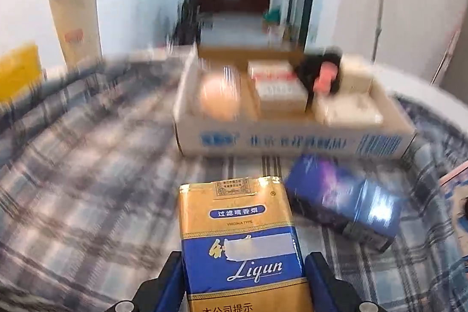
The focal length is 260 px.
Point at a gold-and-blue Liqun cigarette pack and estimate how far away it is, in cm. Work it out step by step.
Position in the image: (247, 268)
Opposite edges: (185, 279), (303, 266)
Apparent size = sqrt((303 - 185)^2 + (279 - 266)^2) = 119 px
Actual size: about 4.9 cm
Depth = focal length * actual size / apparent size = 260 * 4.9 / 119 = 10.7 cm
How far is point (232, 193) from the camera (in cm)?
12.2
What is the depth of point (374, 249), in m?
0.185
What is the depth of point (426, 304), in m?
0.149
